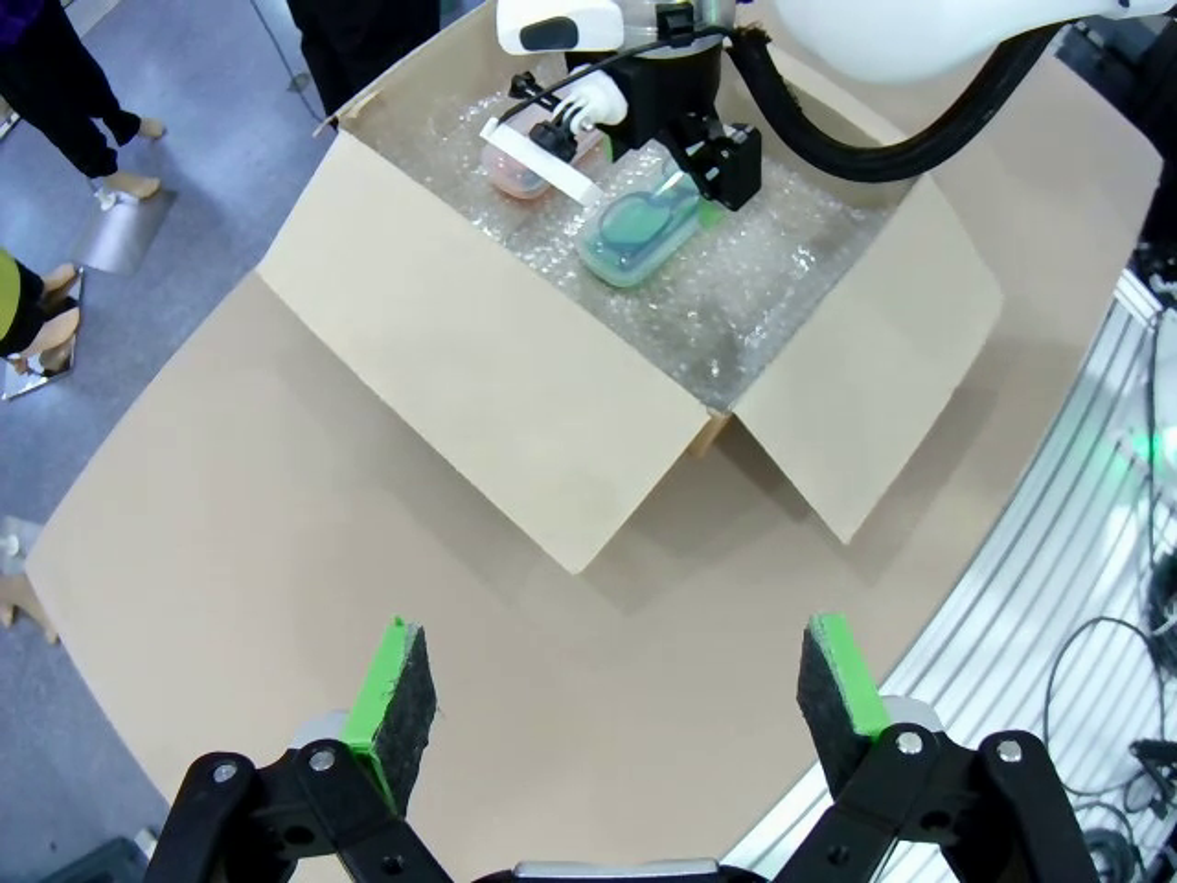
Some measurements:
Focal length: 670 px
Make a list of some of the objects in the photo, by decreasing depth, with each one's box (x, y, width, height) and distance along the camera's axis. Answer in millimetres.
pink plastic container: [482, 105, 121, 96], 497 mm
clear bubble wrap: [359, 92, 535, 320], 485 mm
teal plastic container: [577, 162, 138, 127], 476 mm
open cardboard box: [257, 9, 745, 563], 401 mm

